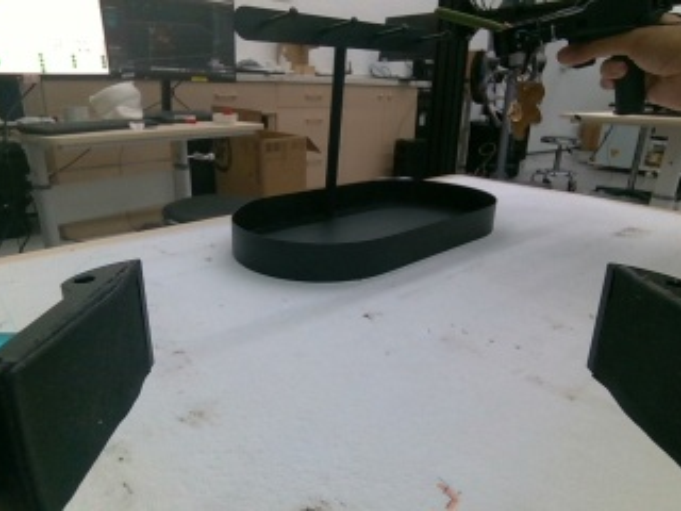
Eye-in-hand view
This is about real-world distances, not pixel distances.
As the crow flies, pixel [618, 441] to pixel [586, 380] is 44 mm.
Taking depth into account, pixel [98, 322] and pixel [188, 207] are 1277 mm apart.
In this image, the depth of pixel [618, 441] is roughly 192 mm.
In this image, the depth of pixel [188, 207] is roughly 1279 mm.
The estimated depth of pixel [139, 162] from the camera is 2125 mm.
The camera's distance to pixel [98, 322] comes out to 72 mm.
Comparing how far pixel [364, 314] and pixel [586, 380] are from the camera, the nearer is pixel [586, 380].
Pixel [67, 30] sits 1448 mm from the camera.
